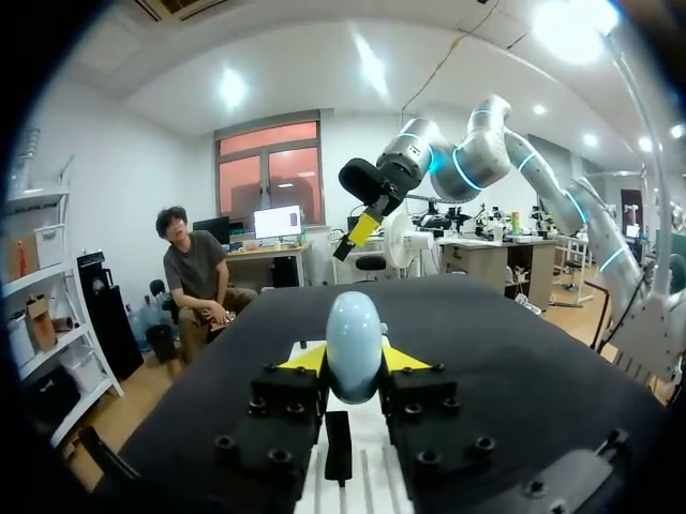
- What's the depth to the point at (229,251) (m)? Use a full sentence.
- From the viewpoint of this photo, the point at (229,251) is 2.17 meters away.
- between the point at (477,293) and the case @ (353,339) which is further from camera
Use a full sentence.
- Between the point at (477,293) and the case @ (353,339), the more distant from the lens is the point at (477,293).
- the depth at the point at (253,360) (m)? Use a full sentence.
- The point at (253,360) has a depth from the camera of 0.32 meters.
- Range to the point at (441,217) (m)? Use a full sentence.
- From the viewpoint of this photo, the point at (441,217) is 1.79 meters away.
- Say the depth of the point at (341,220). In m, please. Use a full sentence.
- The estimated depth of the point at (341,220) from the camera is 2.79 meters.
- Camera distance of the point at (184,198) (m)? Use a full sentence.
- The z-distance from the camera to the point at (184,198) is 2.29 meters.
